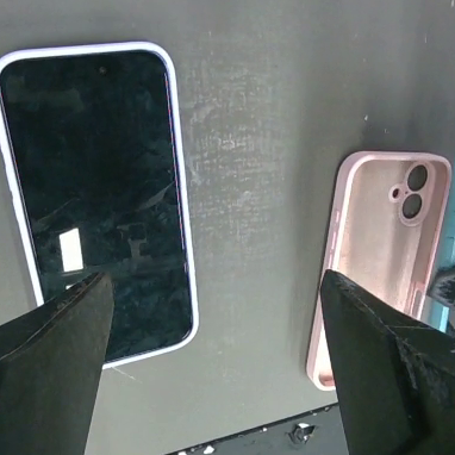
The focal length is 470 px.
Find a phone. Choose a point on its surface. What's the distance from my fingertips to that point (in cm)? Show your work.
Where the fingertips would meet: pixel (215, 284), depth: about 14.9 cm
Phone: pixel (88, 113), depth: about 19.4 cm
Forward = object depth - fingertip depth = 19.4 - 14.9 = 4.5 cm
Right of the fingertips: about -5.2 cm
Down from the fingertips: about -6.5 cm
Straight-line distance = sqrt(forward^2 + right^2 + down^2) = sqrt(4.5^2 + (-5.2)^2 + (-6.5)^2) = 9.5 cm
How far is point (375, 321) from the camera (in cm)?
10.0
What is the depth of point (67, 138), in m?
0.194
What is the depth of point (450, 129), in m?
0.280
